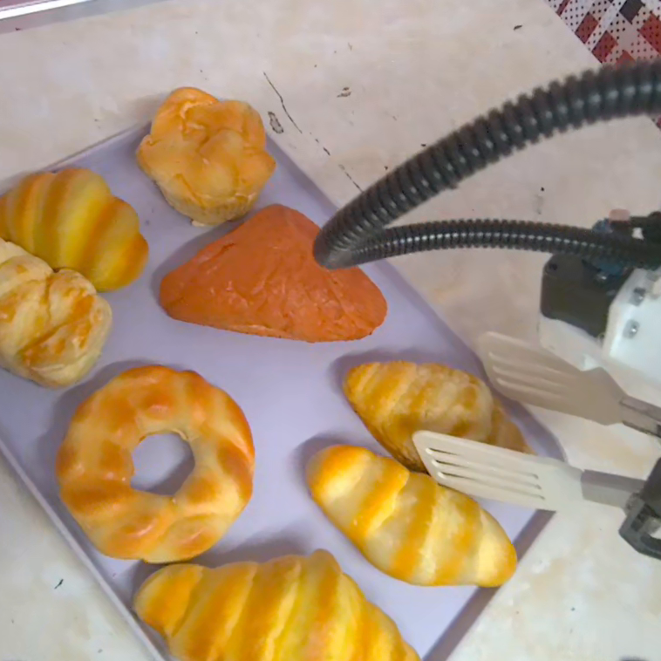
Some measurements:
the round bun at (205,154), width Something like 8.3 cm.
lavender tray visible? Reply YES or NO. YES.
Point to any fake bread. (279,643)
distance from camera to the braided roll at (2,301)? Approximately 31.2 cm.
